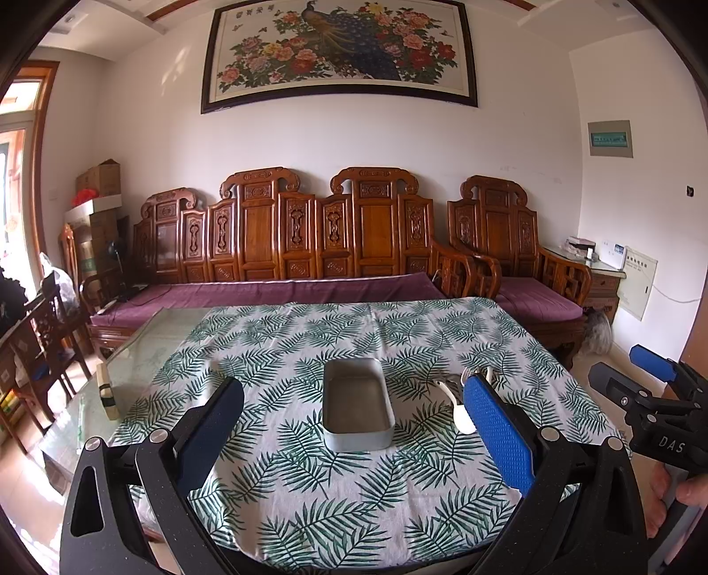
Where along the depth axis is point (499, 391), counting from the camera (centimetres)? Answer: 52.9 cm
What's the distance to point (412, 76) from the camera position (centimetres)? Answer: 123.2 cm
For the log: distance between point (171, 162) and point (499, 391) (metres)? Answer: 2.142 m
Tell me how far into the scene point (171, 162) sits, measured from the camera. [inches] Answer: 54.6 in
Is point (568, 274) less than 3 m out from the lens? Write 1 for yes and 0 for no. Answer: 1
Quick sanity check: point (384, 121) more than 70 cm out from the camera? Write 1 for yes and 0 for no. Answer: 1
